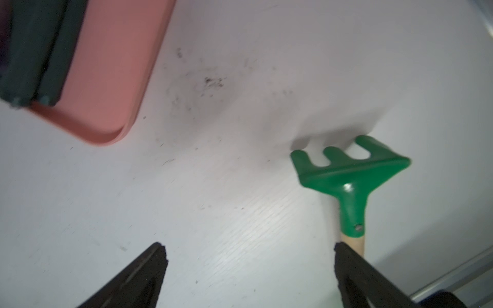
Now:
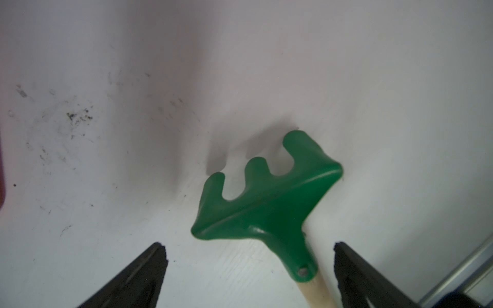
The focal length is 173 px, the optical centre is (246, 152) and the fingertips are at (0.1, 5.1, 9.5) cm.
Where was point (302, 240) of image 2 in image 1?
[364, 206]
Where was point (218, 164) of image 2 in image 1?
[301, 144]
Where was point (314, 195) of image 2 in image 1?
[387, 174]
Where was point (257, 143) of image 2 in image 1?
[334, 137]
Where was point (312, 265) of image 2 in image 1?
[364, 226]
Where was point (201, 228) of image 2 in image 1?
[307, 176]
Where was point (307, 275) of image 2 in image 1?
[360, 232]
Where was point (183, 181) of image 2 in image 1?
[271, 150]
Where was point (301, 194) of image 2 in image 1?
[379, 172]
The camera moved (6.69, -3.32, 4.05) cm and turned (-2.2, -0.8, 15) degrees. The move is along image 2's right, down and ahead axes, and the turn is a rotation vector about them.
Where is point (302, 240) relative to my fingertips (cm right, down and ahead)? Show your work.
In image 1: (364, 206)
Lens distortion: small
Without the rotation = (364, 206) rotated by (2.2, 0.8, -15) degrees = (376, 167)
Parallax in x = 376 - 302 = 74 px
Pixels from centre = 376 - 246 = 130 px
Depth = (focal length · move right - pixels from centre · move ahead) / parallax = (173 · 6.69 - 130 · 4.05) / 74 = (1157.37 - 526.5) / 74 = 630.87 / 74 = 8.5 cm
Right of the camera ≈ 2.7 cm
Down from the camera ≈ 4.1 cm
From the fingertips = (right, down, depth) - fingertips = (2.7, 4.1, 8.5) - (0.1, 5.1, 9.5) = (2.6, -1.0, -1.0) cm
Would closing now pinch that exact spot? maybe
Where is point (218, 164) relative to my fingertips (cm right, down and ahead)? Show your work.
In image 1: (301, 144)
Lens distortion: small
Without the rotation = (301, 144) rotated by (2.2, 0.8, -15) degrees = (299, 123)
Parallax in x = 299 - 218 = 81 px
Pixels from centre = 299 - 246 = 53 px
Depth = (focal length · move right - pixels from centre · move ahead) / parallax = (173 · 6.69 - 53 · 4.05) / 81 = (1157.37 - 214.65) / 81 = 942.72 / 81 = 11.6 cm
Right of the camera = (x - centre x) · depth / focal length = (218 - 246) · 11.6 / 173 = -1.9 cm
Down from the camera = (y - centre y) · depth / focal length = (164 - 152) · 11.6 / 173 = 0.8 cm
From the fingertips = (right, down, depth) - fingertips = (-1.9, 0.8, 11.6) - (0.1, 5.1, 9.5) = (-2.0, -4.3, 2.1) cm
Would closing now pinch that exact spot? no
